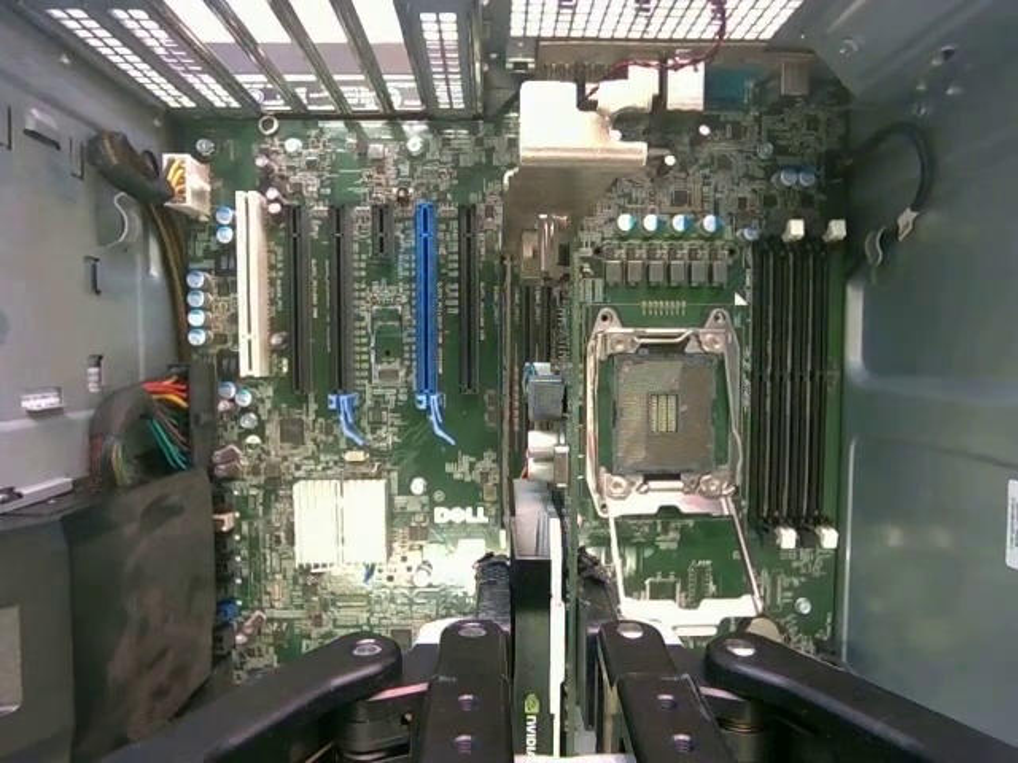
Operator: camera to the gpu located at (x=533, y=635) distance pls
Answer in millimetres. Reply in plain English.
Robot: The gpu located at (x=533, y=635) appears at a camera distance of 129 millimetres.
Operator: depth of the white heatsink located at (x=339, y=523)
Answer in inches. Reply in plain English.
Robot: Measured from the camera, the white heatsink located at (x=339, y=523) is 11.9 inches away.
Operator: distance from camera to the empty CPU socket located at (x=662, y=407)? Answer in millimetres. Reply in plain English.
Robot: Along the camera's viewing axis, the empty CPU socket located at (x=662, y=407) is 308 millimetres out.
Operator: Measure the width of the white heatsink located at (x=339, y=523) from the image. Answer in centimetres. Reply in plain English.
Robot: The real width of the white heatsink located at (x=339, y=523) is roughly 4.5 centimetres.
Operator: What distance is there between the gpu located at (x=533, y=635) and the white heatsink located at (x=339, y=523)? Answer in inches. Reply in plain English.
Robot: The real-world distance between the gpu located at (x=533, y=635) and the white heatsink located at (x=339, y=523) is approximately 7.7 inches.
